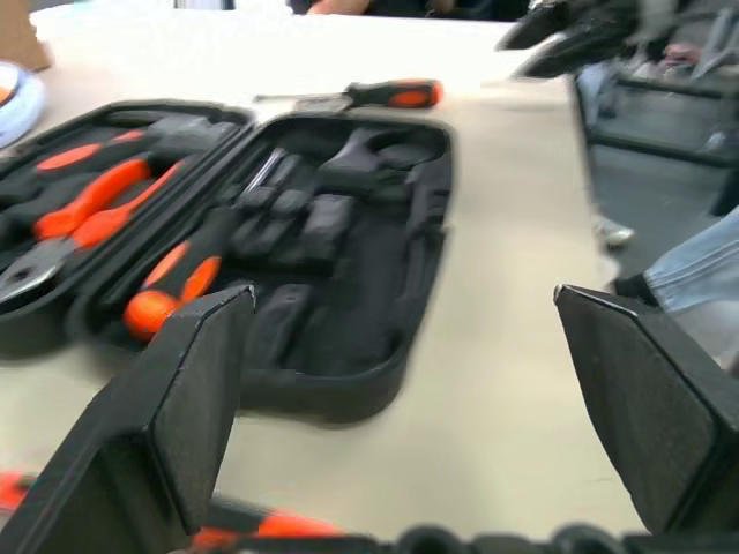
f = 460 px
How far away does the case located at (348, 336) sit from the point where this was shot (cm)? Return JSON. -> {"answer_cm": 18.7}
So how far away from us is pixel (305, 359) in this picture (cm)? Return JSON. -> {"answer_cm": 17.8}
How far off is the case located at (348, 336) from pixel (569, 206) (cm)? Return JSON. -> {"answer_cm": 18.4}
By how much does the camera's distance to pixel (673, 24) exceed its distance to pixel (627, 352) (cm)? Return JSON. -> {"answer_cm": 26.4}
Along the viewing direction, how far away is pixel (569, 206) (cm)? Return JSON. -> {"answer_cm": 28.9}
Can you tell me which is farther away, pixel (86, 218) or pixel (709, 487)? Return JSON. -> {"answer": "pixel (86, 218)"}
Tell me if pixel (174, 253) is nearer to the camera than 10 centimeters. Return JSON. -> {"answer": false}
